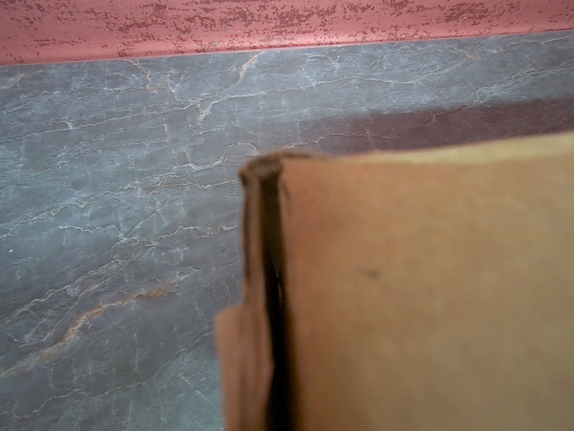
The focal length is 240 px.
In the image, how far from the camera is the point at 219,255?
192 millimetres

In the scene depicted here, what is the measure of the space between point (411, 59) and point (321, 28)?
113 mm

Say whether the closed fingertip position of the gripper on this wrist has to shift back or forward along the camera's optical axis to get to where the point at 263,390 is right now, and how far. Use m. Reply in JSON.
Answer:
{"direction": "forward", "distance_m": 0.050}

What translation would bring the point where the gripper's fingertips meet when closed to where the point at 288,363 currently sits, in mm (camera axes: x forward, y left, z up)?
(-16, -1, 5)

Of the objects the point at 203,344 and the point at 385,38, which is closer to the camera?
the point at 203,344

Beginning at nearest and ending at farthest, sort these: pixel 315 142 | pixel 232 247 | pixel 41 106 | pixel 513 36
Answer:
1. pixel 232 247
2. pixel 315 142
3. pixel 41 106
4. pixel 513 36

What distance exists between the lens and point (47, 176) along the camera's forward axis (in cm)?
22.5

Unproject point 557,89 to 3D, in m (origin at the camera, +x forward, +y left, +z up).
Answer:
(0.249, -0.277, 0.121)

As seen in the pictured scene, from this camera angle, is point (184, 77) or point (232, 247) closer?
point (232, 247)

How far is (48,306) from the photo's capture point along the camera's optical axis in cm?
18.1

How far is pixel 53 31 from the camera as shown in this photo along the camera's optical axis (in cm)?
28.4

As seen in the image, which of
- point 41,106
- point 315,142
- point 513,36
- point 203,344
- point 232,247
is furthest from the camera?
point 513,36

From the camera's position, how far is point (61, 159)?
0.232 m

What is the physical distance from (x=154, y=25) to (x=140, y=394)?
35.0 cm

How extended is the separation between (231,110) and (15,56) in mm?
308

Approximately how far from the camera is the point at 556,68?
0.854 ft

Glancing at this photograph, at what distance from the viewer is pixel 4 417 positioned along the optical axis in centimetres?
15.6

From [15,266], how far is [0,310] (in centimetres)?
3.1

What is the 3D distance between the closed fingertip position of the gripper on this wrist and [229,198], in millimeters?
141

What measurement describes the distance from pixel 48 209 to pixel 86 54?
0.214 metres

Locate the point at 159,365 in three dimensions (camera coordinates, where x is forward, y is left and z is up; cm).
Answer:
(16.5, 8.7, -9.6)

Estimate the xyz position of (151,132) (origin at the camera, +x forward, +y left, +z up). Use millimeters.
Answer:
(242, 136, 78)

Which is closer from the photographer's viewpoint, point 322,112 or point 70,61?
point 322,112

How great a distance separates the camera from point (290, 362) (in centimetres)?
8.0

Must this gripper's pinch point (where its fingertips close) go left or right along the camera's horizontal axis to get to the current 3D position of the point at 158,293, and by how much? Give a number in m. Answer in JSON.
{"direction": "left", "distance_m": 0.097}

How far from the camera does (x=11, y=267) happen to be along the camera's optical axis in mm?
193

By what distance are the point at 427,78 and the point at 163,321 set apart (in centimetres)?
32.9
